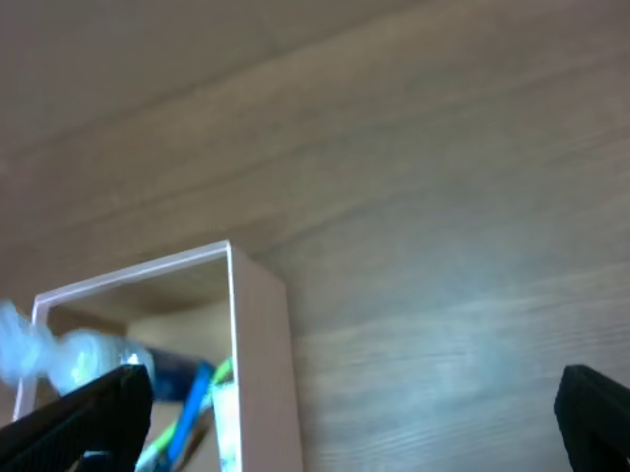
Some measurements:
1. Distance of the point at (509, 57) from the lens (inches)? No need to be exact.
Its depth is about 17 in.
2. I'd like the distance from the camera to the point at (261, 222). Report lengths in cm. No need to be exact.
Approximately 46 cm.
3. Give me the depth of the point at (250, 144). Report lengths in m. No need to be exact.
Somewhere near 0.51 m.
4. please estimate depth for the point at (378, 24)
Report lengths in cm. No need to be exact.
Estimated at 52 cm.
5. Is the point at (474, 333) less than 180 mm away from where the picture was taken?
No.
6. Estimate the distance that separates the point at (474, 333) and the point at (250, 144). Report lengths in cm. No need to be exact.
The distance is about 33 cm.
